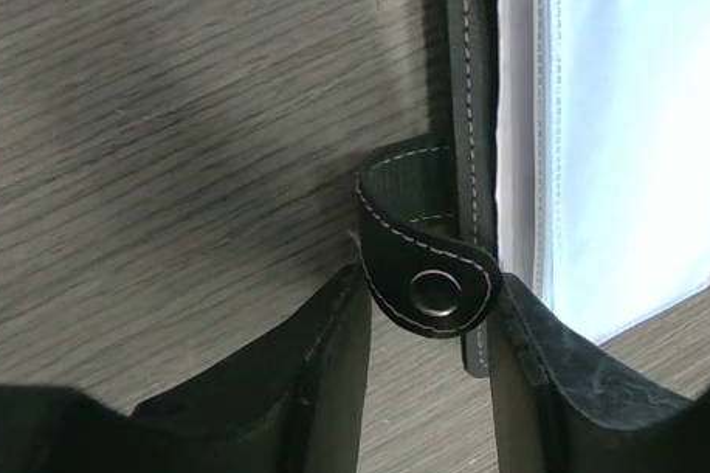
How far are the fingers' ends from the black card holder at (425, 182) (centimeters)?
Roughly 2.3 cm
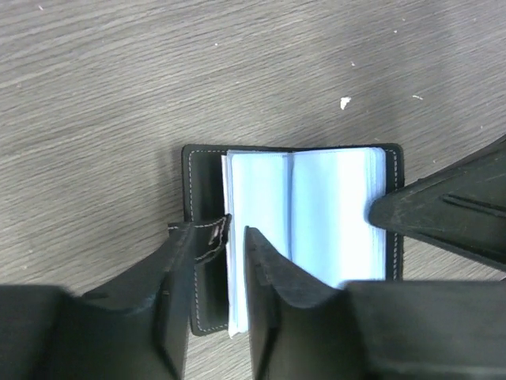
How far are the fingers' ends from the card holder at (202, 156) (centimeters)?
Roughly 6.5 cm
